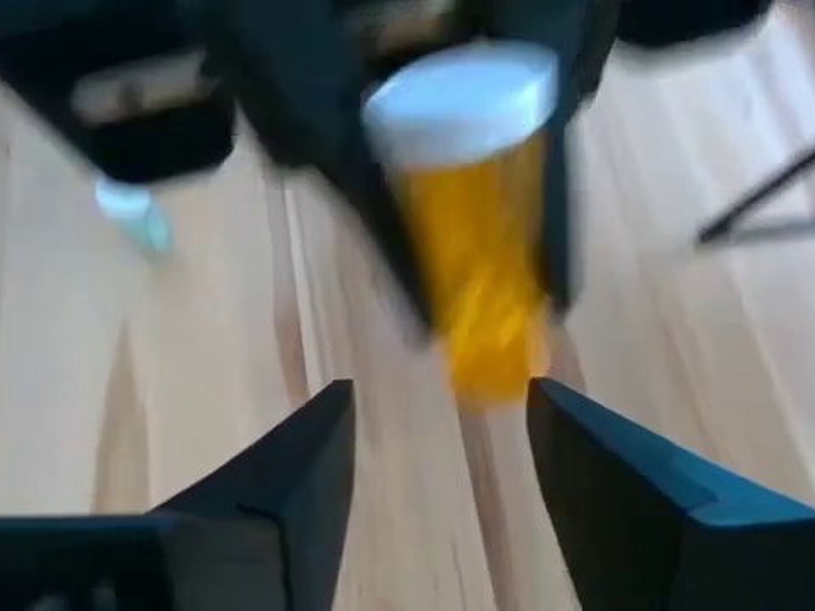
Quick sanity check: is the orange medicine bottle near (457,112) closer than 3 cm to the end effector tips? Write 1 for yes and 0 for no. 0
